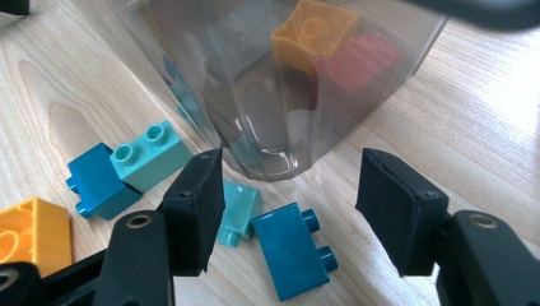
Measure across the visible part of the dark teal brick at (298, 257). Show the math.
True size ≈ 3.1 cm
Edges: (280, 208), (310, 288)
Size in pixels = √((310 - 280)² + (288 - 208)²) = 85 px
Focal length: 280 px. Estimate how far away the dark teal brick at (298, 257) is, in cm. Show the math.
Depth = focal length × true size / size in pixels = 280 × 3.1 / 85 = 10.2 cm
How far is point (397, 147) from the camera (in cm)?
13.3
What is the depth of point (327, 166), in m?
0.133
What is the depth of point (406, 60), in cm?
12.3
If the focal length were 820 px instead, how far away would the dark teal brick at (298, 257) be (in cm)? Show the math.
Depth = focal length × true size / size in pixels = 820 × 3.1 / 85 = 29.9 cm
